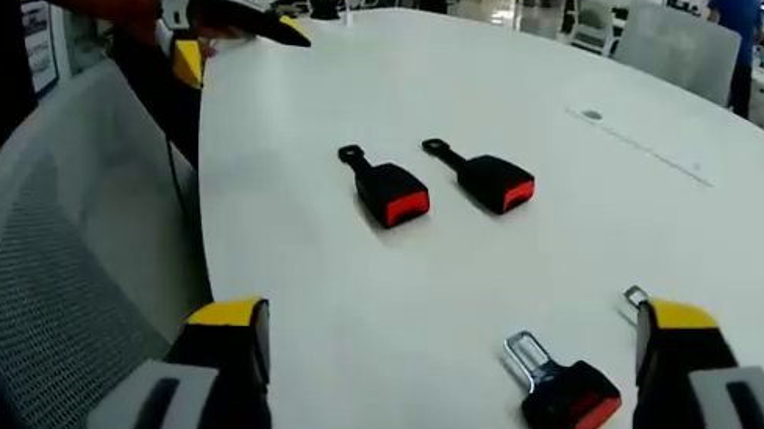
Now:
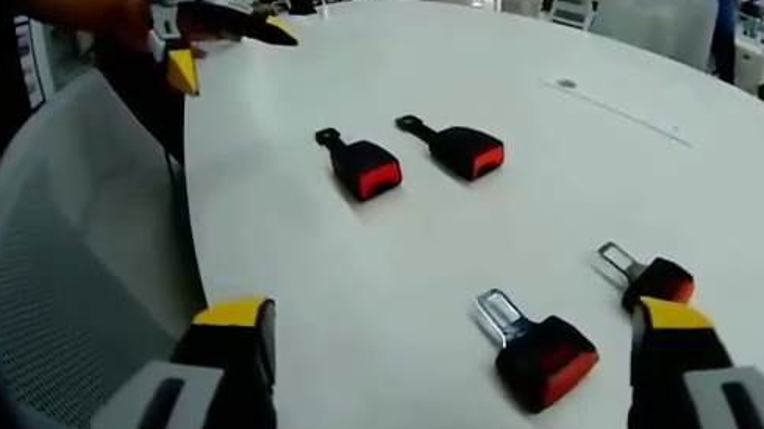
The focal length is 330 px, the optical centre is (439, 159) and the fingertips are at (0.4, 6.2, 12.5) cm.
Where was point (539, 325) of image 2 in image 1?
[567, 369]
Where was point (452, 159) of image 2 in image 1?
[481, 191]
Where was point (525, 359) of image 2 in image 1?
[552, 404]
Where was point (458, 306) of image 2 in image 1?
[485, 345]
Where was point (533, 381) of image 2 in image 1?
[557, 424]
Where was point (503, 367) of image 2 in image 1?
[529, 410]
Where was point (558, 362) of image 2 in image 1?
[584, 407]
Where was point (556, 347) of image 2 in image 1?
[583, 392]
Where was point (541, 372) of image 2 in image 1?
[566, 417]
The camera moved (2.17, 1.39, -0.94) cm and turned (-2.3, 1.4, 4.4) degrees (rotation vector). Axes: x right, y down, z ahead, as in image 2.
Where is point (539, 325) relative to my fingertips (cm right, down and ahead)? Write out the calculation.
Same point in image 1: (567, 369)
Lens distortion: too large to triangulate
Estimated depth ~ 17.1 cm
Right of the camera ~ 5.9 cm
Down from the camera ~ 9.8 cm
From the fingertips = (right, down, depth) - fingertips = (5.9, 9.8, 17.1) - (0.4, 6.2, 12.5) = (5.5, 3.6, 4.6) cm
Between the fingers? no
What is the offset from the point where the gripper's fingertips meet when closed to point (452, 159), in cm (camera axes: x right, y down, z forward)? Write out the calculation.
Same point in image 1: (481, 191)
Lens distortion: small
Without the rotation = (481, 191) rotated by (2.3, -1.4, -4.4) degrees = (475, 175)
Parallax in x = 475 - 452 = 23 px
Pixels from centre = 475 - 439 = 36 px
Depth = (focal length * move right - pixels from centre * move ahead) / parallax = (330 * 2.17 - 36 * (-0.94)) / 23 = (716.1 - (-33.84)) / 23 = 749.94 / 23 = 32.6 cm
Right of the camera = (x - centre x) * depth / focal length = (452 - 439) * 32.6 / 330 = 1.3 cm
Down from the camera = (y - centre y) * depth / focal length = (159 - 159) * 32.6 / 330 = 0.0 cm
From the fingertips = (right, down, depth) - fingertips = (1.3, 0.0, 32.6) - (0.4, 6.2, 12.5) = (0.9, -6.2, 20.1) cm
Between the fingers? no
